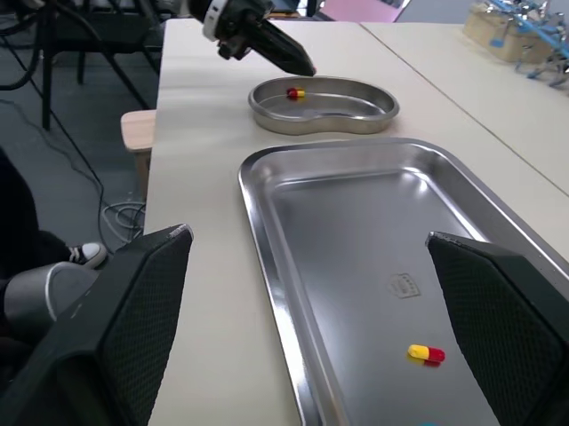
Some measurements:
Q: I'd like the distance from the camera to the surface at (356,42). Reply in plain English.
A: About 66.5cm.
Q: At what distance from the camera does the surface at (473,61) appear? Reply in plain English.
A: Roughly 62.3cm from the viewpoint.
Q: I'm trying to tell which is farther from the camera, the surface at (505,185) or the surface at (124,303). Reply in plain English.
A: The farther one is the surface at (505,185).
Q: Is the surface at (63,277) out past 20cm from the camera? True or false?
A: true
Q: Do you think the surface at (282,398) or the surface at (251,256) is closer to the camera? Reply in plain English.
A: The surface at (282,398) is closest.
